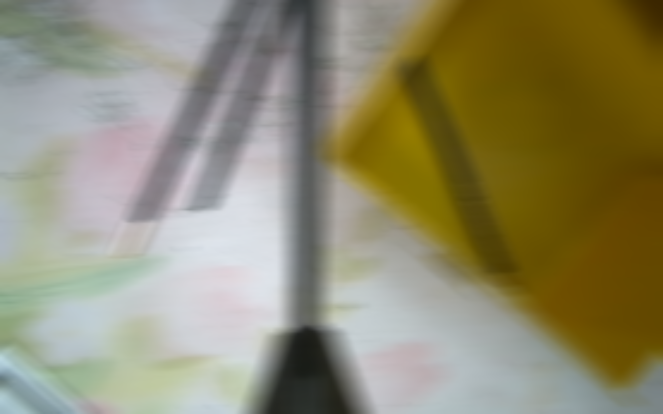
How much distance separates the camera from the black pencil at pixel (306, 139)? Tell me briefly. About 2.7 inches from the camera.
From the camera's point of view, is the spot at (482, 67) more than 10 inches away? No
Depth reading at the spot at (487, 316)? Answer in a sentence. I'd say 8.5 inches.
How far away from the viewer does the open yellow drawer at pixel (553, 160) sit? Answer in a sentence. I'd estimate 7.6 inches.
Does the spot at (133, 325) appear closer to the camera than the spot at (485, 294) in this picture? Yes
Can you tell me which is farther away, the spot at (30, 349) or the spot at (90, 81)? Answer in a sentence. It's the spot at (30, 349).
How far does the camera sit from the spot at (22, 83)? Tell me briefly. About 5.1 inches.
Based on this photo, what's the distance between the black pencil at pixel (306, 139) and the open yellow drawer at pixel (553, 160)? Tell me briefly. Roughly 7.6 inches in a straight line.
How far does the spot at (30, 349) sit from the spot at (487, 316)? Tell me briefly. Around 12.0 inches.
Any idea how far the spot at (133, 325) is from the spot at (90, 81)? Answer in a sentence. It's about 5.5 inches.
